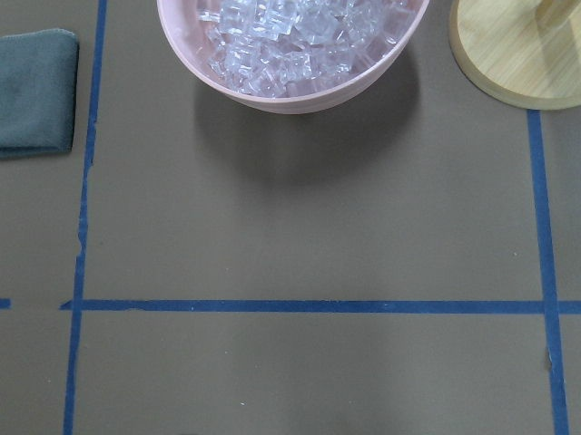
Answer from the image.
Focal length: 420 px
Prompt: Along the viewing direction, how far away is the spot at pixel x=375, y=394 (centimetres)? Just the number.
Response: 33.0

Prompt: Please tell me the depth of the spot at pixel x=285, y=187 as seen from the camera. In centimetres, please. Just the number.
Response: 36.6

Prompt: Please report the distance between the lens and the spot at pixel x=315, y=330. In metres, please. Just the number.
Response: 0.345

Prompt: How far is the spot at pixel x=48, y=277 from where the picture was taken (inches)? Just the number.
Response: 15.6

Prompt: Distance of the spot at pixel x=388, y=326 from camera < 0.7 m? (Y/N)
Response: Y

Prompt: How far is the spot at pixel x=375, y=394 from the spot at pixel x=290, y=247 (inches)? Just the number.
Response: 5.3

